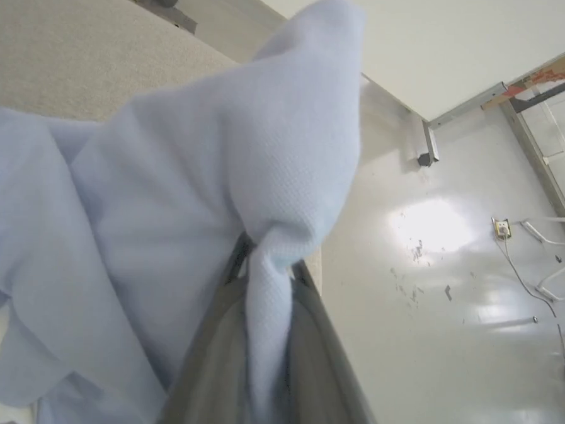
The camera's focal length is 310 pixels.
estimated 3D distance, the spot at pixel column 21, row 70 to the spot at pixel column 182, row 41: 16.6 centimetres
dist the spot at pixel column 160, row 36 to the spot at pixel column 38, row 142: 22.4 centimetres
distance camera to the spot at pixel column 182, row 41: 32.3 centimetres
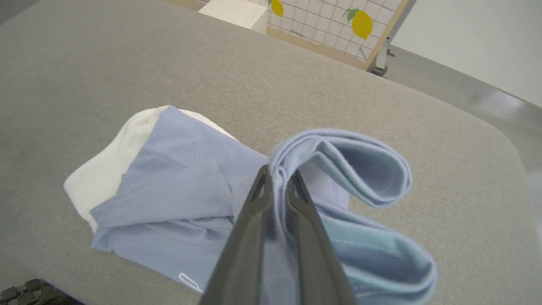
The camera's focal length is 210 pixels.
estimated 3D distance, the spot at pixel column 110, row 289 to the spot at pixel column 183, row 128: 19.4 centimetres
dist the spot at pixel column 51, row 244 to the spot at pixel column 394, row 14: 99.4 centimetres
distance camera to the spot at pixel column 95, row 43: 35.5 centimetres
